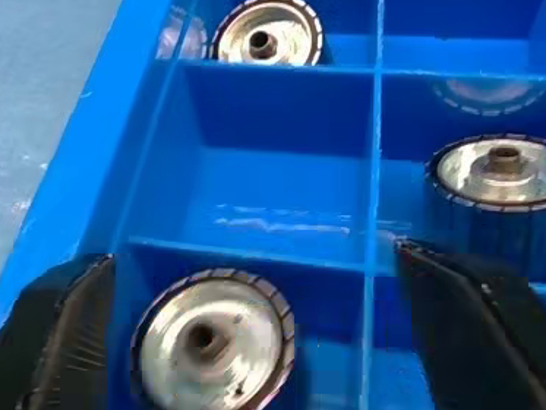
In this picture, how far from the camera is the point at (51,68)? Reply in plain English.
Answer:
Roughly 21.0 cm.
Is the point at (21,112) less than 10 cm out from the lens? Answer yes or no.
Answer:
No
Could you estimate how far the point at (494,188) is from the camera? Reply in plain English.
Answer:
Looks like 13.9 cm.
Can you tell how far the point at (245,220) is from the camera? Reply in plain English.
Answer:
Its depth is about 16.5 cm.
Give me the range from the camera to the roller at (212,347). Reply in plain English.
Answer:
Roughly 11.3 cm.
